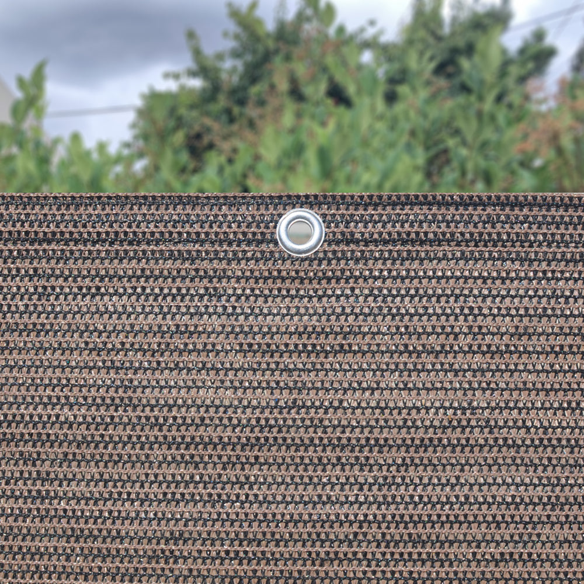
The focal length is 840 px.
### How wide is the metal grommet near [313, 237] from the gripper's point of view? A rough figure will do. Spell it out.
Two centimetres

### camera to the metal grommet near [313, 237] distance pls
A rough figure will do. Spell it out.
Thirty-eight centimetres

